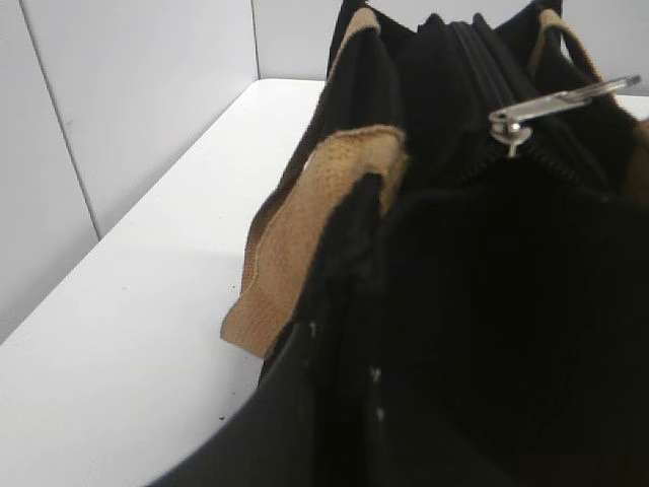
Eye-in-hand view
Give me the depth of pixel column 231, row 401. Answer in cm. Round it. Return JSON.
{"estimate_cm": 28}

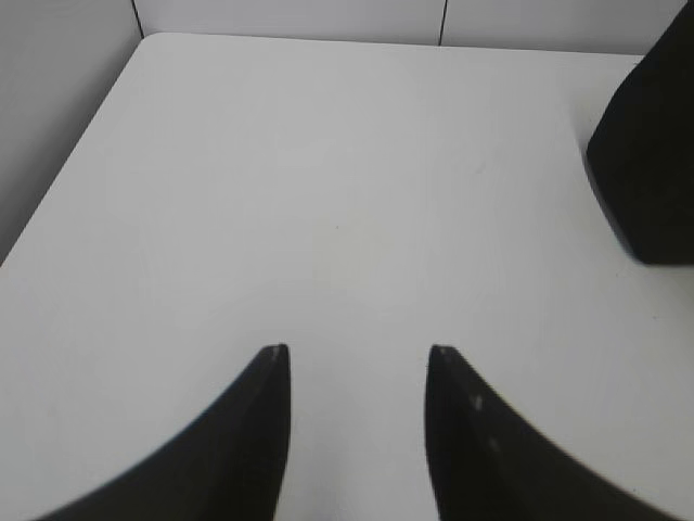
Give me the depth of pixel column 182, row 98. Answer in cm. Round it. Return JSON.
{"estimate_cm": 51}

